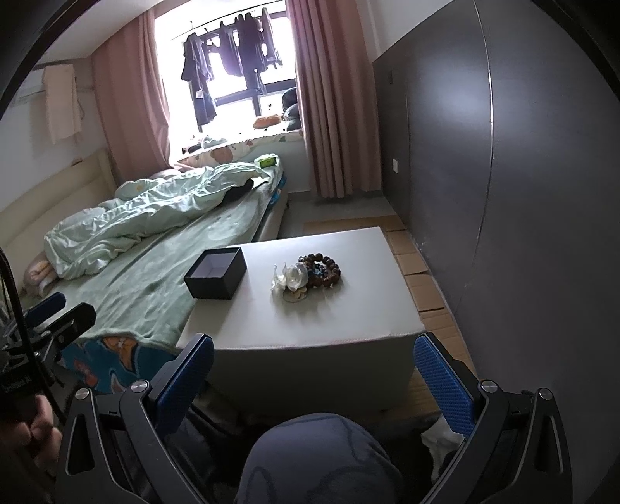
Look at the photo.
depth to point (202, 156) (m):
1.794
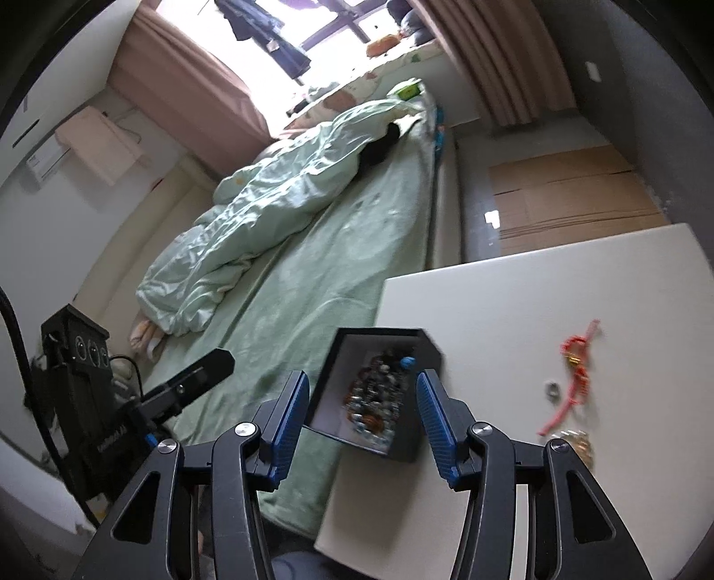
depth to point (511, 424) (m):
0.190
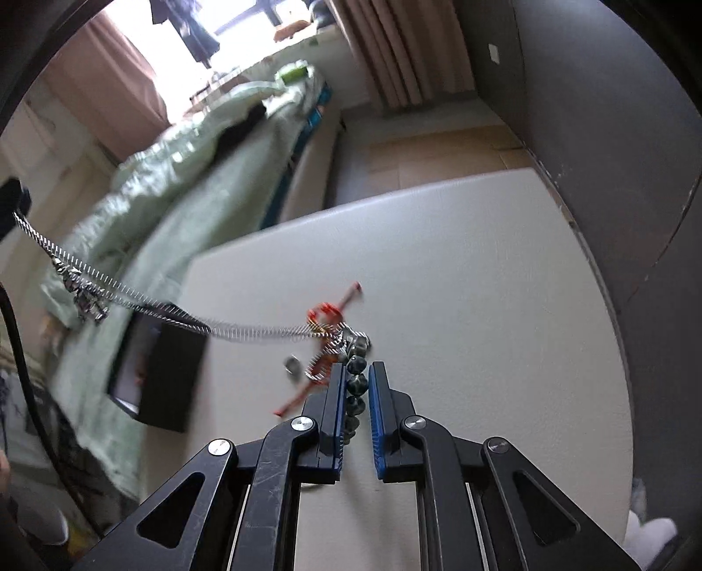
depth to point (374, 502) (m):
0.130
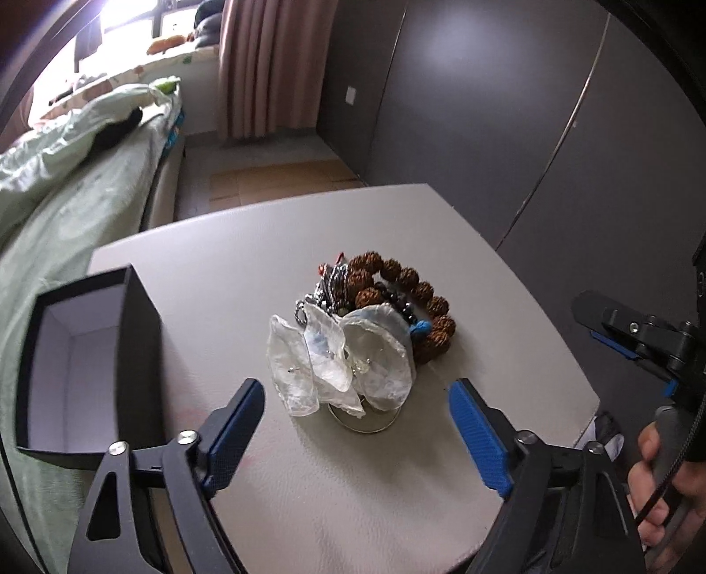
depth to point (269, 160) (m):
1.171
